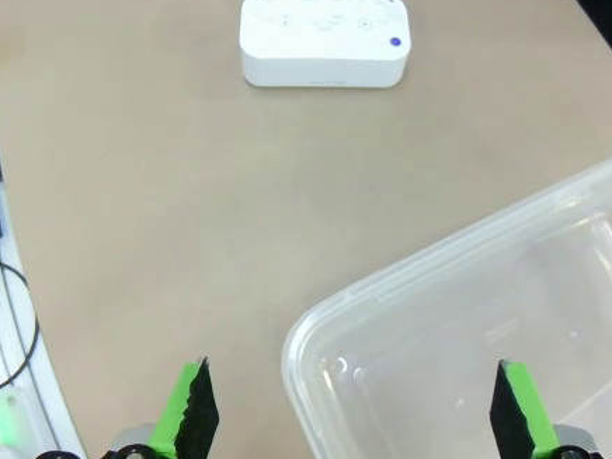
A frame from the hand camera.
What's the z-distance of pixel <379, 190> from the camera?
Maybe 39.9 centimeters.
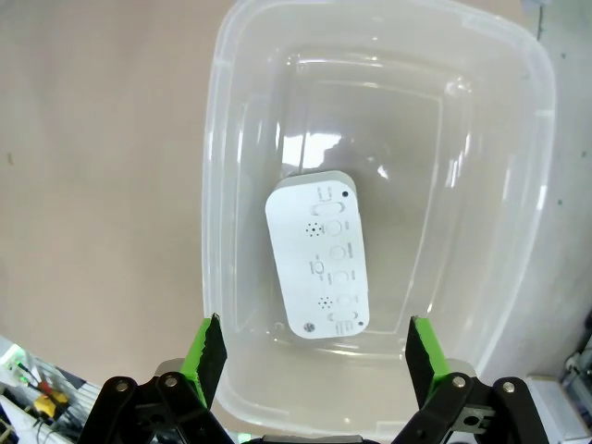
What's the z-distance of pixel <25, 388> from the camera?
Maybe 64.4 centimeters.
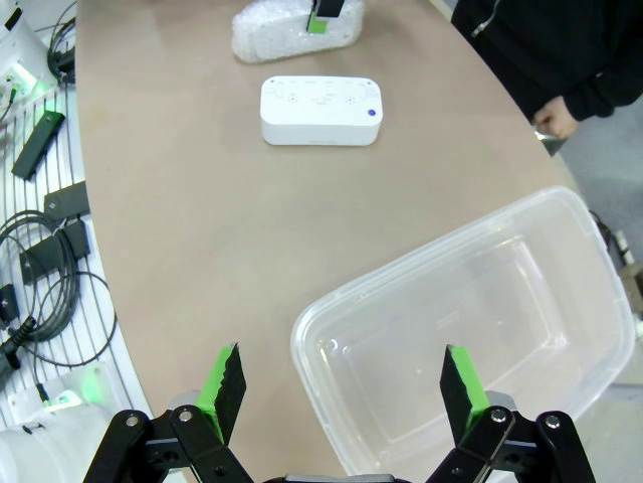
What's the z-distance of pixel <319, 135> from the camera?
Maybe 39.7 centimeters.
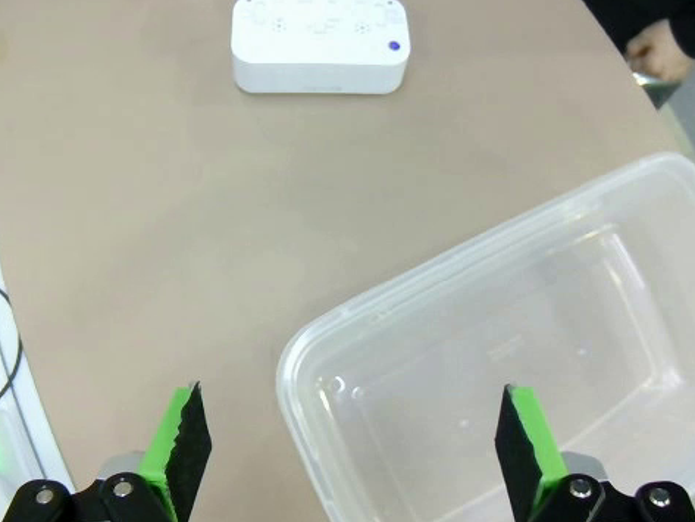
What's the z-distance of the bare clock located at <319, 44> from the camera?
Maybe 37.5 centimeters.
